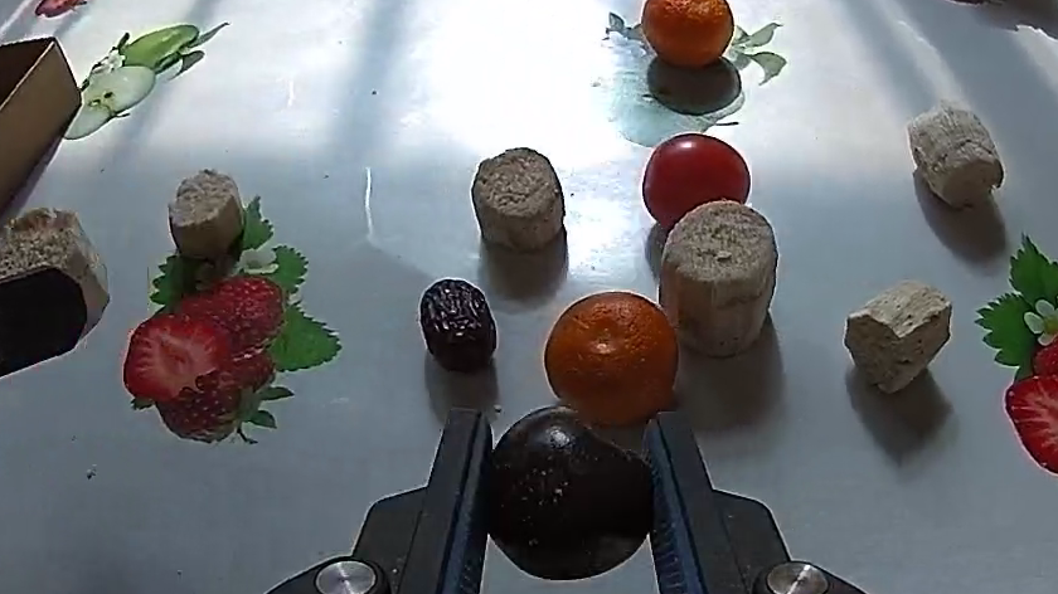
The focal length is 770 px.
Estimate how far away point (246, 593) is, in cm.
16.3
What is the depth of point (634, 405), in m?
0.180
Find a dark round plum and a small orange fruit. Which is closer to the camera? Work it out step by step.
Dark round plum: pixel (567, 495), depth: about 10.1 cm
Small orange fruit: pixel (608, 359), depth: about 17.7 cm
Depths: 10.1 < 17.7
Answer: dark round plum
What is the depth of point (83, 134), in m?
0.307
